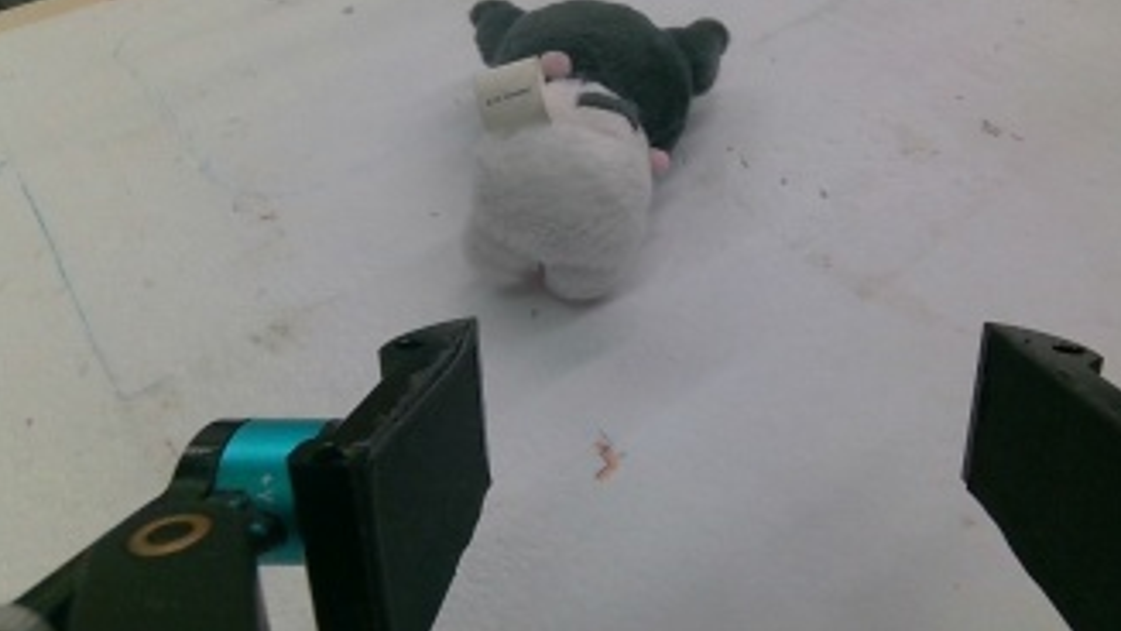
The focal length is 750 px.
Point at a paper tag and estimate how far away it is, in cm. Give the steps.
Position in the image: (512, 84)
Endpoints: (477, 102), (538, 90)
Size in the image = √((538 − 477)² + (102 − 90)²) = 62 px
Actual size ≈ 1.6 cm
Depth = focal length × actual size ÷ size in the image = 750 × 1.6 ÷ 62 = 19.4 cm
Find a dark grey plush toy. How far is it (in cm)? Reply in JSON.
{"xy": [656, 66], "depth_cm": 22.2}
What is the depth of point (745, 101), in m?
0.283
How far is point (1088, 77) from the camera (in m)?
0.287
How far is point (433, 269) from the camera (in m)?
0.231
